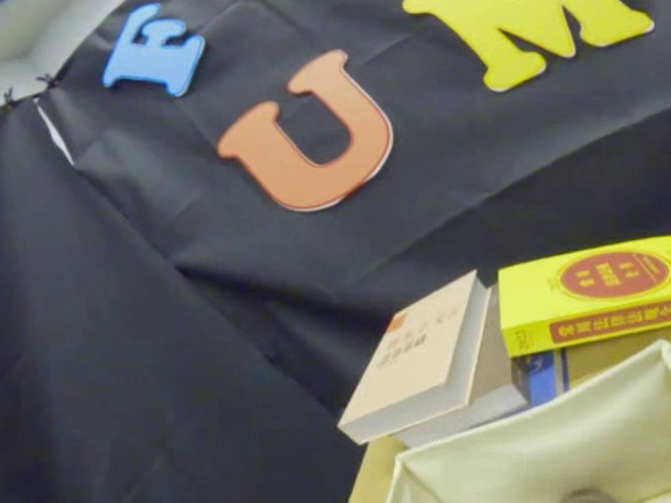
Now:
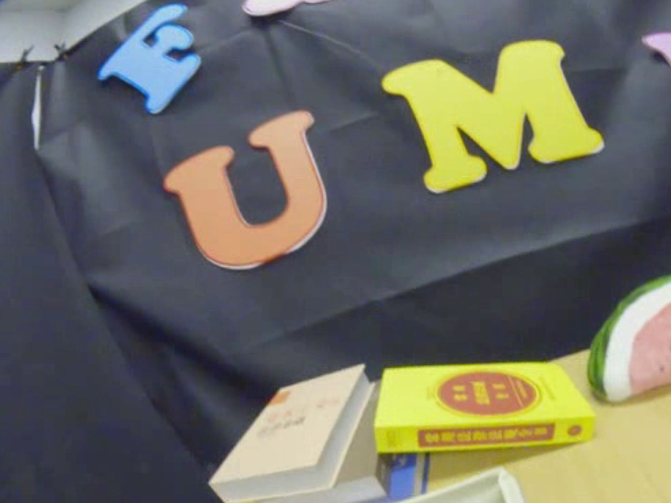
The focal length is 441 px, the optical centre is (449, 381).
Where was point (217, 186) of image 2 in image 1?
[273, 138]
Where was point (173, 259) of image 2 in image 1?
[252, 218]
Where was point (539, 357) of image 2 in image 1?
[660, 232]
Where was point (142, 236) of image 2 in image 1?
[214, 205]
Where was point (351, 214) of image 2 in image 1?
[420, 129]
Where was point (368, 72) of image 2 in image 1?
[384, 2]
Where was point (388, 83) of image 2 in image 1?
[409, 6]
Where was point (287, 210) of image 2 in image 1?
[353, 141]
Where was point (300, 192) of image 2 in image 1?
[360, 122]
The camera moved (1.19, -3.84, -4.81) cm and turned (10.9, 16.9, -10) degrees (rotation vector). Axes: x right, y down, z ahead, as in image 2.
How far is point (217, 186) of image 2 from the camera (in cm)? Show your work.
Same point in image 1: (273, 138)
Lens distortion: too large to triangulate
Depth ≈ 70.4 cm
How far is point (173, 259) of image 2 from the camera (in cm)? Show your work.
Same point in image 1: (252, 218)
Lens distortion: too large to triangulate
Depth ≈ 75.7 cm
